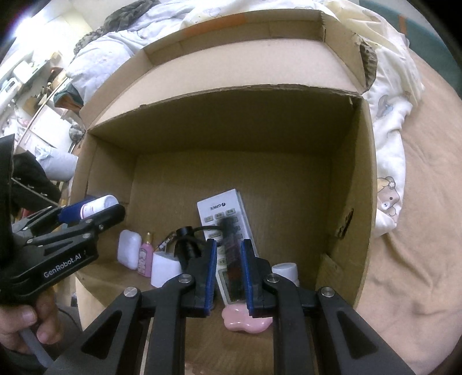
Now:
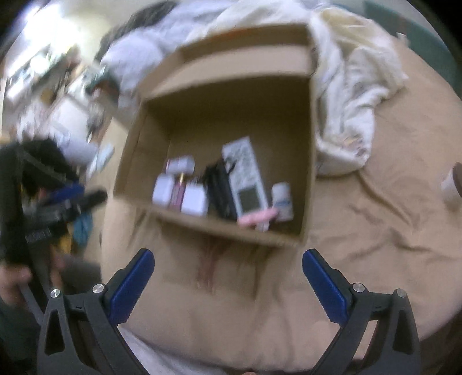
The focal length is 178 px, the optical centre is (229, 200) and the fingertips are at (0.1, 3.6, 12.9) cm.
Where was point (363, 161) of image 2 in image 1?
[396, 218]
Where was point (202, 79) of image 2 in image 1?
[171, 93]
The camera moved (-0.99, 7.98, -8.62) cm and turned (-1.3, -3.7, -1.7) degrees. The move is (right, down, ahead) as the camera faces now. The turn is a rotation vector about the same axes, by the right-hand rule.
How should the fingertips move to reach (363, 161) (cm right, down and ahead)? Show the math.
Same point in image 1: (396, 218)
Lens distortion: too large to triangulate
Depth by eye ≈ 20.3 cm
Right of the camera ≈ 19.7 cm
Down from the camera ≈ -5.7 cm
Offset = (right, down, depth) - fingertips = (19.7, -5.7, 20.3) - (0.1, 3.6, 12.9) = (19.6, -9.3, 7.4) cm
Between the fingers? no
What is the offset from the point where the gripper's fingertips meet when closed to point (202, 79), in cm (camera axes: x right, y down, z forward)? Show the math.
Same point in image 1: (171, 93)
Lens distortion: too large to triangulate
Depth by eye ≈ 20.6 cm
Right of the camera ≈ -3.8 cm
Down from the camera ≈ -17.0 cm
Offset = (right, down, depth) - fingertips = (-3.8, -17.0, 20.6) - (0.1, 3.6, 12.9) = (-3.9, -20.6, 7.7) cm
Between the fingers? no
